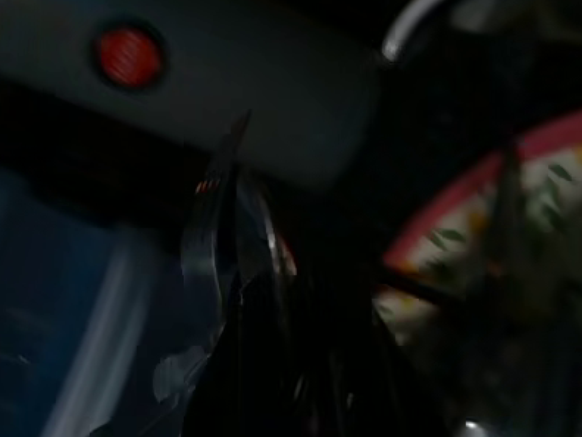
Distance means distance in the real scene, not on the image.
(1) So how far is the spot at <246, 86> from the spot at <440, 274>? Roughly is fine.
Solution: 0.18 m
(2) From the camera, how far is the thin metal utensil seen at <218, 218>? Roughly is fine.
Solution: 0.13 m
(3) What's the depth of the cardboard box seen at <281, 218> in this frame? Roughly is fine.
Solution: not in view
